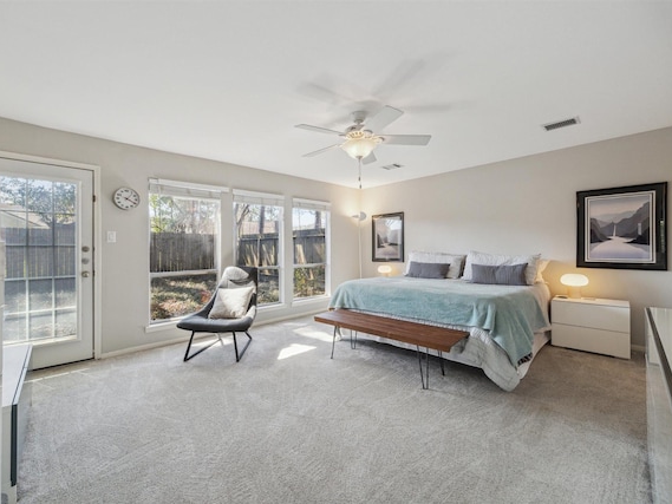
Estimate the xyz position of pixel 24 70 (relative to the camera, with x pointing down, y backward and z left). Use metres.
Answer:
(-1.26, -2.05, 2.17)

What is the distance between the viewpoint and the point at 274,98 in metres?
2.53

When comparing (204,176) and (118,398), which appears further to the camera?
(204,176)

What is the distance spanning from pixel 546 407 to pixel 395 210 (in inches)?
156

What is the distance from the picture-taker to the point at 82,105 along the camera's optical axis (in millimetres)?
2540

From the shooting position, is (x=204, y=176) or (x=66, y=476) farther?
(x=204, y=176)

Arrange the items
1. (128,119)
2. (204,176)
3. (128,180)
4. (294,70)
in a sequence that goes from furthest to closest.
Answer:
1. (204,176)
2. (128,180)
3. (128,119)
4. (294,70)

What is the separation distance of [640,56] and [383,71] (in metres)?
1.67

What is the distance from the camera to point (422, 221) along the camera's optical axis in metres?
5.38

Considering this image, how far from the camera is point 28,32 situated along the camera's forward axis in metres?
1.71

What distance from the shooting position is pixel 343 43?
188cm

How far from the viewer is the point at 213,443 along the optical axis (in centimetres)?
187

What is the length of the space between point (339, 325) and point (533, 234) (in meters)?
3.01

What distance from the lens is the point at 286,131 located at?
10.5ft

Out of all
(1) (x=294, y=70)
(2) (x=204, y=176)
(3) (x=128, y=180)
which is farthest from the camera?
(2) (x=204, y=176)

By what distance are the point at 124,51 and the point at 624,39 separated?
308 cm

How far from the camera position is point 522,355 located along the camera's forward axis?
2683 millimetres

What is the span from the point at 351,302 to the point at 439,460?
2168 mm

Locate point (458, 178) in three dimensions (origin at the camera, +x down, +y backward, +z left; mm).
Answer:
(-1162, -4942, -1935)

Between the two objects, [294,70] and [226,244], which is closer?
[294,70]

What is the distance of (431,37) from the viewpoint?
72.7 inches

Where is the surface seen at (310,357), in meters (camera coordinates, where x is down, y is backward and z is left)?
(1.14, -3.32, 0.29)

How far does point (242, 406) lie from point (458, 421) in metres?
1.55
